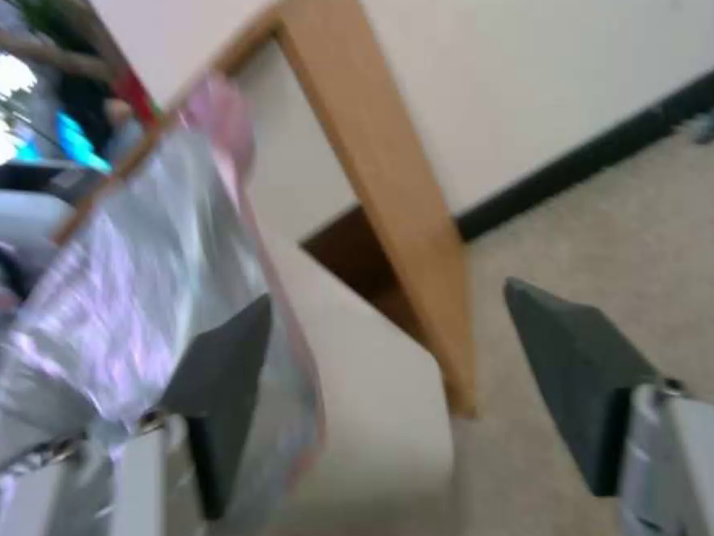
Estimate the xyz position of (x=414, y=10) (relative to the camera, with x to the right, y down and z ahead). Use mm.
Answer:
(92, -312, 630)

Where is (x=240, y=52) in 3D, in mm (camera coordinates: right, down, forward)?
(-106, -147, 357)

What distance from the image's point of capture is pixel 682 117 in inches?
25.64

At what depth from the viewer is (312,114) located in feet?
1.31

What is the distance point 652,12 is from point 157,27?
810 mm

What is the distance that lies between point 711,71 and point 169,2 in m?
0.90

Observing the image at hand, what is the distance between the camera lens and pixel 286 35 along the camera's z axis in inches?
14.52

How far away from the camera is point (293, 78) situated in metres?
0.38

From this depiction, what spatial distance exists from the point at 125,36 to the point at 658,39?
89.6cm

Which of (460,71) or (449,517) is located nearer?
(449,517)

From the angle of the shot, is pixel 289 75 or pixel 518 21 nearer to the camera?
pixel 289 75

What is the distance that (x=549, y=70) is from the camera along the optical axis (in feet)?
2.12

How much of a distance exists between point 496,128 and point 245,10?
1.510 ft

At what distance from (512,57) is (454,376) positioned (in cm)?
40.8

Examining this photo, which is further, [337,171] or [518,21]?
[518,21]

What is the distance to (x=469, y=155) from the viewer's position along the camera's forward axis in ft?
2.40

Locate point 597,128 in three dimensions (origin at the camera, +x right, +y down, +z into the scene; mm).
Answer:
(424, -185, 682)

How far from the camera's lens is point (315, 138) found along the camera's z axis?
0.41 m

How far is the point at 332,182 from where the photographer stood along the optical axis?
0.43 metres

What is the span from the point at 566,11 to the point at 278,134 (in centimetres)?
49.4

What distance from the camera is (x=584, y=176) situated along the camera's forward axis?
0.71 meters
